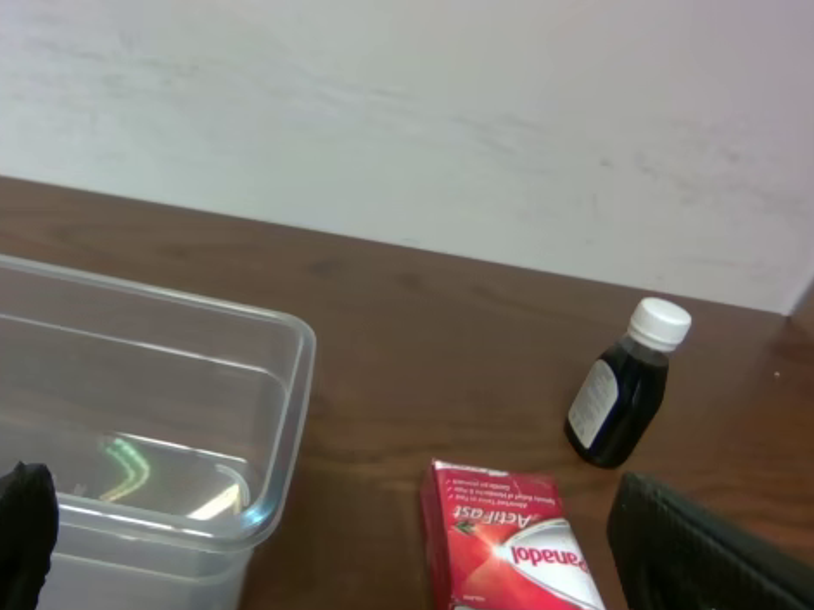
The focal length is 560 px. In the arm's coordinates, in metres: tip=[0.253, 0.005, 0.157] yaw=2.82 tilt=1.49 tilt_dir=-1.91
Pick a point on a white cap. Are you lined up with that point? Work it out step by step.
White cap: at (661, 318)
Where the gripper would land if lowered vertically: below the image
Gap right in the image ≈ 0.201 m
Gap up in the image ≈ 0.218 m
Image right, in the arm's axes = (cos(yaw), sin(yaw)) = (cos(2.82), sin(2.82)) = (-0.949, 0.316)
Image up, in the arm's axes = (-sin(yaw), cos(yaw)) = (-0.316, -0.949)
Move = gap right * image right + gap up * image up = 0.201 * (-0.949, 0.316) + 0.218 * (-0.316, -0.949) = (-0.260, -0.143) m
Goal = tip + move = (0.253, 0.005) + (-0.260, -0.143) = (-0.007, -0.138) m
Distance to move = sqrt((-0.260)^2 + (-0.143)^2) = 0.297 m
Lined up (within 0.02 m)? 0.297 >= 0.02, so no
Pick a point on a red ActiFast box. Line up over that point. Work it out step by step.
Red ActiFast box: at (507, 564)
Where the gripper would land if lowered vertically: below the image
Gap right in the image ≈ 0.096 m
Gap up in the image ≈ 0.096 m
Image right, in the arm's axes = (cos(yaw), sin(yaw)) = (cos(2.82), sin(2.82)) = (-0.949, 0.316)
Image up, in the arm's axes = (-sin(yaw), cos(yaw)) = (-0.316, -0.949)
Move = gap right * image right + gap up * image up = 0.096 * (-0.949, 0.316) + 0.096 * (-0.316, -0.949) = (-0.121, -0.061) m
Goal = tip + move = (0.253, 0.005) + (-0.121, -0.061) = (0.132, -0.056) m
Distance to move = sqrt((-0.121)^2 + (-0.061)^2) = 0.136 m
Lined up already (within 0.02 m)? 0.136 >= 0.02, so no
